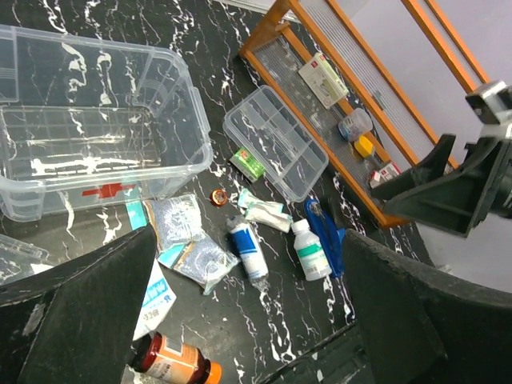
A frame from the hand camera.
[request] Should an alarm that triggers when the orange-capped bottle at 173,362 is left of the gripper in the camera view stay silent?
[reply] no
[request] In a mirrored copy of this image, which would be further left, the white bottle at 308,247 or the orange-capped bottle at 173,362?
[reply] the white bottle
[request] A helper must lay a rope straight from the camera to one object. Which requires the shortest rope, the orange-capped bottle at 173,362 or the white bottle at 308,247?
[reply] the orange-capped bottle
